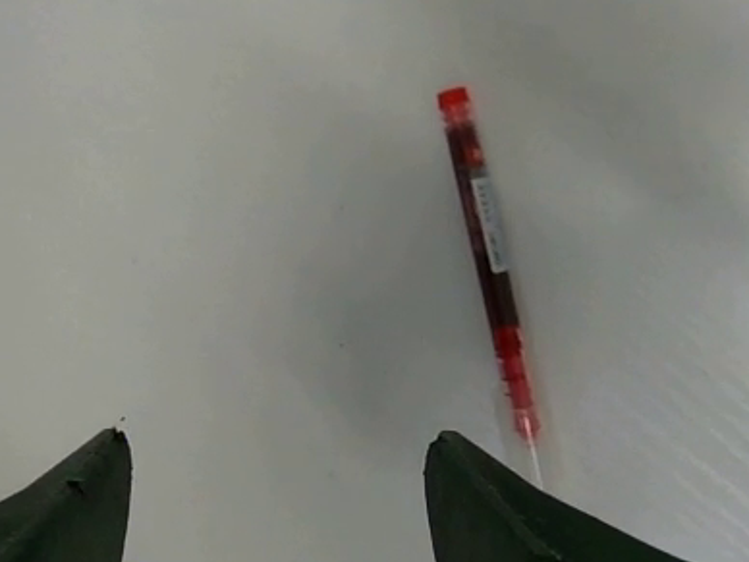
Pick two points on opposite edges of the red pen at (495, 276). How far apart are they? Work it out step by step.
Actual size ≈ 11.6 cm
Edge pixels: (453, 90), (534, 446)
Size in pixels = √((534 − 453)² + (446 − 90)²) = 365 px
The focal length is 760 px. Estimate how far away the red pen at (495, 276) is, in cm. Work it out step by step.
Distance from the camera = focal length × actual size / size in pixels = 760 × 11.6 / 365 = 24.2 cm
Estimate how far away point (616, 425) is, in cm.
23.6
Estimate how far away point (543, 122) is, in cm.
22.6
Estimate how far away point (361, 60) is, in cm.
24.8
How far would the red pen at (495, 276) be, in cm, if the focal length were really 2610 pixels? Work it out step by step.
Distance from the camera = focal length × actual size / size in pixels = 2610 × 11.6 / 365 = 82.9 cm
